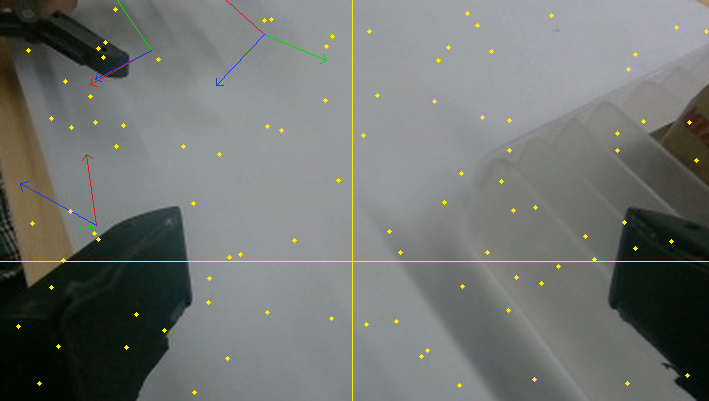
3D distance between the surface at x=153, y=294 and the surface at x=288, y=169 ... 19.4 centimetres
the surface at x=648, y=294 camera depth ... 7.8 centimetres
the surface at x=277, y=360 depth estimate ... 20.9 centimetres
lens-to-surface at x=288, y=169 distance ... 26.6 centimetres
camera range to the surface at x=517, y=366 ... 20.8 centimetres
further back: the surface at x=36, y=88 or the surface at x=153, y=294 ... the surface at x=36, y=88
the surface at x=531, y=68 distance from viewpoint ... 31.0 centimetres
